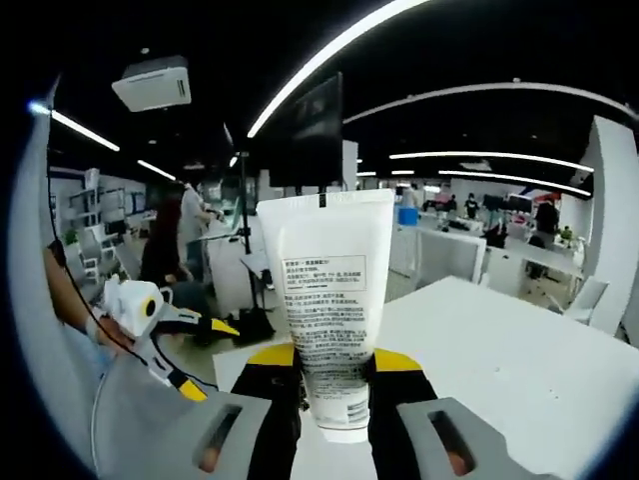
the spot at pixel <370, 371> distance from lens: 8.9cm
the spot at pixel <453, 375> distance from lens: 38.9cm
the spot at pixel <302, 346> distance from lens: 9.2cm
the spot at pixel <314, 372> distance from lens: 9.6cm
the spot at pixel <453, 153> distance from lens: 408.3cm
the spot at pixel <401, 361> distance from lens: 9.0cm
